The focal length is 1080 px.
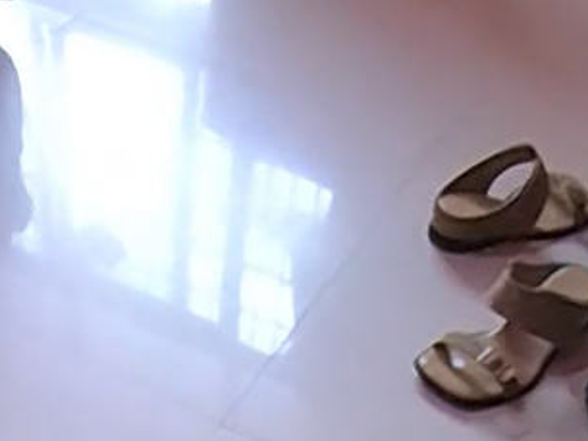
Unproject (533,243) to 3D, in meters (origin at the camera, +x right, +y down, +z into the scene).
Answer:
(0.280, 0.027, 1.291)

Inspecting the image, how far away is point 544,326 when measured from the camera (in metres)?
1.136

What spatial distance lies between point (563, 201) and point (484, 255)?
13.9 cm

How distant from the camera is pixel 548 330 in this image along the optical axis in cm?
114.3

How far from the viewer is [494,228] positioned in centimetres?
126.9

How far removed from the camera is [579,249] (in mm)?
1318

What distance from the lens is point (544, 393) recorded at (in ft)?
3.627

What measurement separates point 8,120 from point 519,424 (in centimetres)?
78.8

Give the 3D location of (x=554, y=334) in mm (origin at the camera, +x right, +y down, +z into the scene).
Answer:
(272, 119, 1150)

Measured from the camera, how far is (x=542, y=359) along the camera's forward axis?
1.127 meters

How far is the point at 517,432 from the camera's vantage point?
1077mm

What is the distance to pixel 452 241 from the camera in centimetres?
128.6

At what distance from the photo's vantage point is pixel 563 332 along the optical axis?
45.86 inches

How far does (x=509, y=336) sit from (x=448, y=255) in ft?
0.609

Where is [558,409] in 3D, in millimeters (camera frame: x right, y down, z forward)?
(262, 188, 1093)

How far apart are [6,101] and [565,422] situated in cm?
83.8

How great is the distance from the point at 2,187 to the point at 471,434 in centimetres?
69.8
